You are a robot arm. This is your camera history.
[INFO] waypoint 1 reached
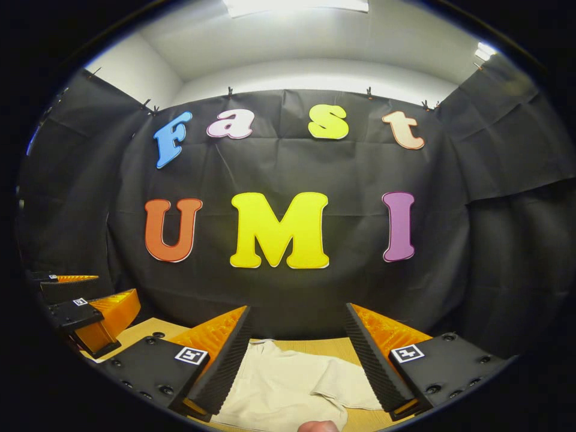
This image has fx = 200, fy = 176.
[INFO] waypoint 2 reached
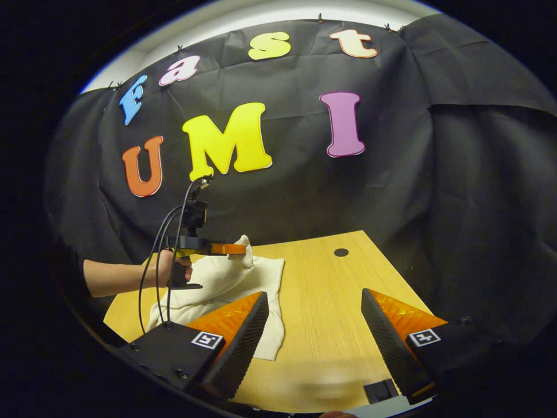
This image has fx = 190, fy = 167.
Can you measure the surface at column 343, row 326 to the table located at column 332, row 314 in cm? About 5.2 centimetres.
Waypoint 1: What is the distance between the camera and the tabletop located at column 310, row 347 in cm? About 54.7 centimetres.
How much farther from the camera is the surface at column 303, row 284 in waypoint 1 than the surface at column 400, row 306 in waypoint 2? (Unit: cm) 57.2 centimetres.
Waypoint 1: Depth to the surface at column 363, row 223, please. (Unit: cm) About 69.6 centimetres.
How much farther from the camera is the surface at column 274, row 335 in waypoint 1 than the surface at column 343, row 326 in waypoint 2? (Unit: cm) 29.8 centimetres.
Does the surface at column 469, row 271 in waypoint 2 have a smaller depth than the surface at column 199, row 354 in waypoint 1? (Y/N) N.
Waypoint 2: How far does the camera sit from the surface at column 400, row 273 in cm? About 82.4 centimetres.
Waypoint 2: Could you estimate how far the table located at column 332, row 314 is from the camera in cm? About 37.8 centimetres.
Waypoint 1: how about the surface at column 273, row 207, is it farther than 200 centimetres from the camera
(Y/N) N.
